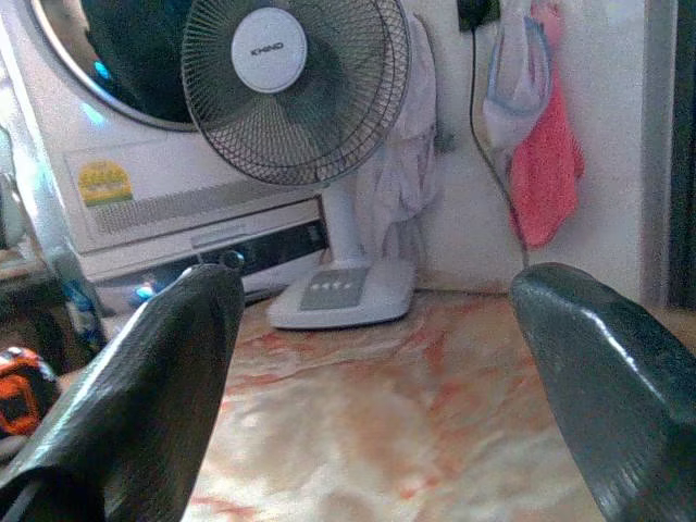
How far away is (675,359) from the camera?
62 mm

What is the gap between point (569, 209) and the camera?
26.12 inches

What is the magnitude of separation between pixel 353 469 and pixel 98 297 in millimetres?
680

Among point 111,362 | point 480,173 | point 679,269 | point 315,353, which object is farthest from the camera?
point 480,173

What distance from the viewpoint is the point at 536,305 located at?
89mm

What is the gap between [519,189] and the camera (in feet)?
2.36

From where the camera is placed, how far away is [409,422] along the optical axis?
0.42 m

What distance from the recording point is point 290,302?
67.8cm

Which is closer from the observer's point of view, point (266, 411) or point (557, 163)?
point (266, 411)

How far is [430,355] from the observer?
538mm

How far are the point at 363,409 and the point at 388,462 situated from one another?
0.271 ft

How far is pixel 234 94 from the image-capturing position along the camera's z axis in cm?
61.9

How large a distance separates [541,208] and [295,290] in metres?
0.41

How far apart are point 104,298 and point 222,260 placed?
9.00 inches

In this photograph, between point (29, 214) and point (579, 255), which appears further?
point (29, 214)

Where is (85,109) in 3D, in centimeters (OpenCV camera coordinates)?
(-47.7, -26.9, 79.8)

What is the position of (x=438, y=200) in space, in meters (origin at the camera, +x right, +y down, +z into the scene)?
(0.180, -0.117, 0.897)

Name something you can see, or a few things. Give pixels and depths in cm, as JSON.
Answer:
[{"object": "washing machine", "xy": [129, 163], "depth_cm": 83.8}, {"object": "fan", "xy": [294, 87], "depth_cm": 62.6}, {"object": "pink cloth", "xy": [543, 174], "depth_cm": 68.9}]
